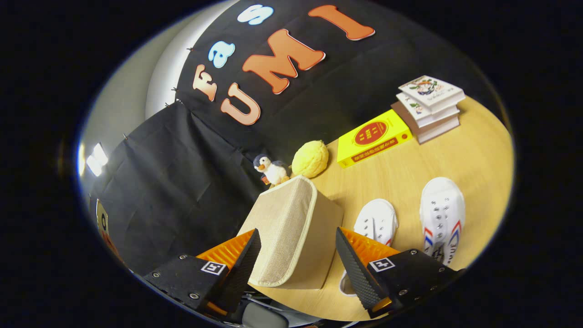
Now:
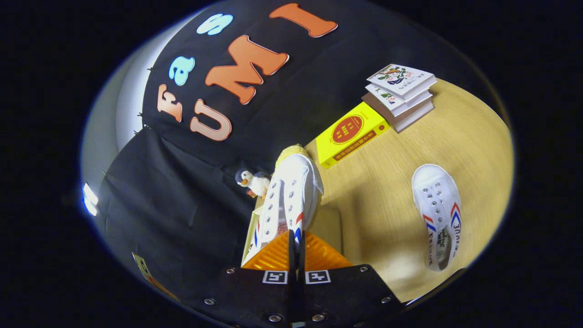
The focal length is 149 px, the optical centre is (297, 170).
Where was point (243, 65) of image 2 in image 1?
[281, 57]
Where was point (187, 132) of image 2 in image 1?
[217, 112]
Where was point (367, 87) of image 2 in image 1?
[397, 96]
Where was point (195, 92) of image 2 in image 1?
[231, 76]
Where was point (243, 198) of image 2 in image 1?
[256, 183]
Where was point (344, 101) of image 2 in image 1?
[372, 105]
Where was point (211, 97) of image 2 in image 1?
[245, 82]
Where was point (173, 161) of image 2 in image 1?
[196, 137]
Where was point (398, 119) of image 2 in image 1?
[422, 130]
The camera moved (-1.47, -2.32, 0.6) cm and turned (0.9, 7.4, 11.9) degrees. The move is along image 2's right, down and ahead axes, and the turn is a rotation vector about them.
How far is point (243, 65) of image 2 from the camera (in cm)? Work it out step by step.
Same point in image 1: (281, 57)
Lens distortion: too large to triangulate
Depth by eye: about 47.9 cm
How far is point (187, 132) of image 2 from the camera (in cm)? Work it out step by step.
Same point in image 1: (217, 112)
Lens distortion: too large to triangulate
Depth by eye: about 80.8 cm
